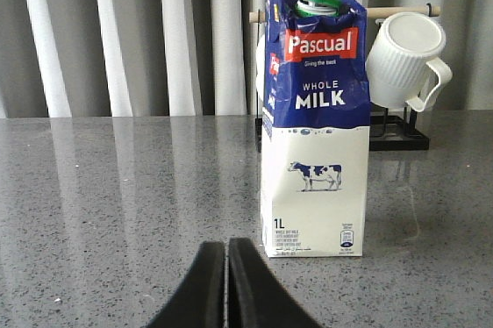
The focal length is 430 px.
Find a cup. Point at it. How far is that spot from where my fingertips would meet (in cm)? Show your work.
Where the fingertips would meet: at (232, 284), depth ≈ 11.6 cm
Cup: at (408, 46), depth ≈ 50.0 cm
Forward = object depth − fingertip depth = 50.0 − 11.6 = 38.4 cm
Right of the fingertips ≈ 20.1 cm
Down from the fingertips ≈ -16.6 cm
Distance = √(forward² + right² + down²) = √(38.4² + 20.1² + (-16.6)²) = 46.4 cm
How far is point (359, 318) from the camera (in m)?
0.275
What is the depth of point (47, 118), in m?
0.776
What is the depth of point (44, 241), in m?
0.377
